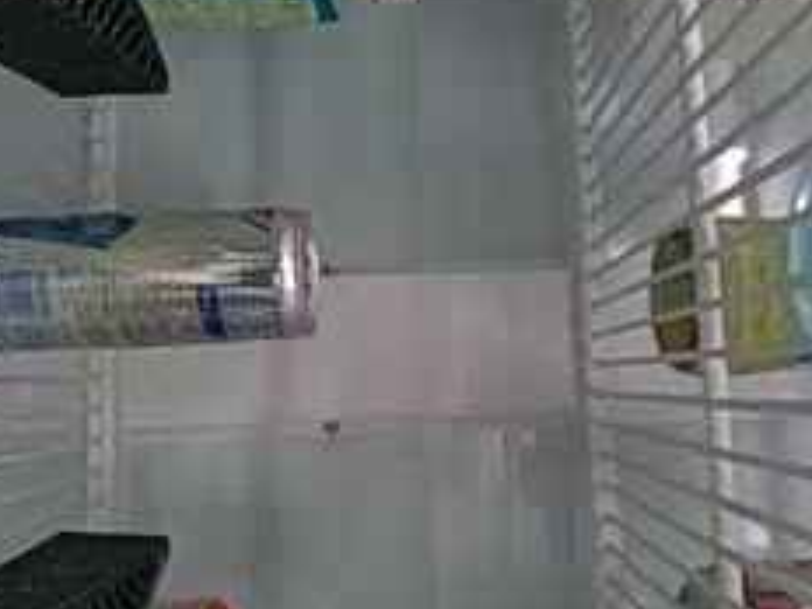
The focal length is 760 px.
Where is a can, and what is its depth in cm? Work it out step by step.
Location: (134, 281)
Edges: (129, 214), (132, 347)
Apparent size = √((132 - 129)² + (347 - 214)²) = 133 px
True size ≈ 5.0 cm
Depth = focal length · true size / apparent size = 760 · 5.0 / 133 = 28.6 cm
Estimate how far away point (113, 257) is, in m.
0.274
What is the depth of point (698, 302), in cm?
27.2
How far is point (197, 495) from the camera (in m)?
0.436
